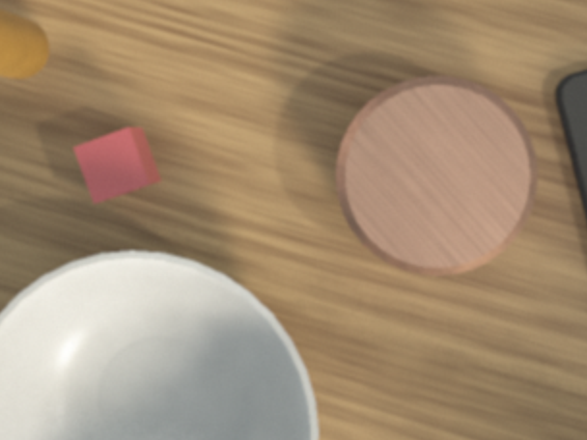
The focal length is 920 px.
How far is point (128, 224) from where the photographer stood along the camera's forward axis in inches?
17.08

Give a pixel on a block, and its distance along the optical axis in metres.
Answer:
(116, 165), 0.405 metres

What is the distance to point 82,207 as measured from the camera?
17.10 inches

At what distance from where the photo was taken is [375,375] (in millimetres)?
433

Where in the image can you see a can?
(437,176)

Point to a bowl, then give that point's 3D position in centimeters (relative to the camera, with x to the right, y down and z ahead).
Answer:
(139, 429), at (-7.2, 9.8, 43.8)

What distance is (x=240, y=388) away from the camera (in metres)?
0.432

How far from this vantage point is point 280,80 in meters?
0.423

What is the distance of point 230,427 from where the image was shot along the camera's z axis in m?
0.434
